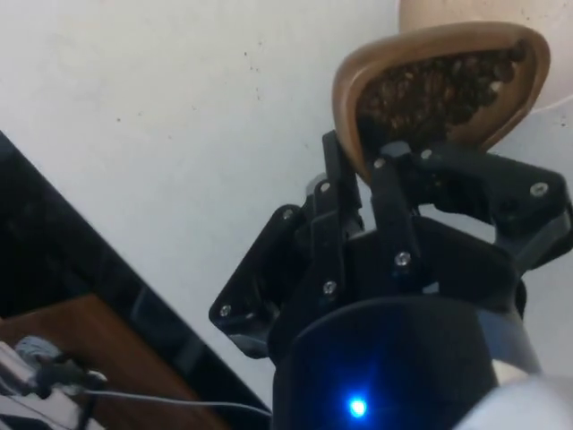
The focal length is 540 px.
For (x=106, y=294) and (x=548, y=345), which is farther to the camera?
(x=106, y=294)

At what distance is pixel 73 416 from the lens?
4.090 feet

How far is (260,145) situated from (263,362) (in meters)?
0.340

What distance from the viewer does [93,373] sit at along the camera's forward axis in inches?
40.00

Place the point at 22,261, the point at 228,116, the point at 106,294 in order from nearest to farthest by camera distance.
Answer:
the point at 228,116, the point at 106,294, the point at 22,261

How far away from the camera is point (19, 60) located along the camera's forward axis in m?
0.517

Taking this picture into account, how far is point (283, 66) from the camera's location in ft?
1.363

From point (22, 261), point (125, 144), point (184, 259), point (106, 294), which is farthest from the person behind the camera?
point (22, 261)

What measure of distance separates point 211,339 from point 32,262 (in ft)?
1.581

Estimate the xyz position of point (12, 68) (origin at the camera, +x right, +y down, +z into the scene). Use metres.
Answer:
(-0.265, -0.150, 0.528)

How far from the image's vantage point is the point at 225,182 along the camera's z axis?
20.48 inches

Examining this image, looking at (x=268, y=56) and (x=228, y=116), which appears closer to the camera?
(x=268, y=56)

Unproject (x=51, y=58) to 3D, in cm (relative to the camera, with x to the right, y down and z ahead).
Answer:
(-21.6, -15.2, 50.1)

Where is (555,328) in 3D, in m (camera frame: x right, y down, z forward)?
(0.234, 0.091, 0.482)

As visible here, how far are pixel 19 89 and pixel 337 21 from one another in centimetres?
34.3

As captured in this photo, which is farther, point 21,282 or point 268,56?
point 21,282

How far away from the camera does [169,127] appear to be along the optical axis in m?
0.501

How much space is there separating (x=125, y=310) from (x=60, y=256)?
0.186m

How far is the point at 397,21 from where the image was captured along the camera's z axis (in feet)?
1.186

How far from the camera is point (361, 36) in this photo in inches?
14.85

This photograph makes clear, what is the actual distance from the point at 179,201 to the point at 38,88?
6.76 inches

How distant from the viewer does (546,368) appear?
51.7 centimetres

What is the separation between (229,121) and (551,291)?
307 mm
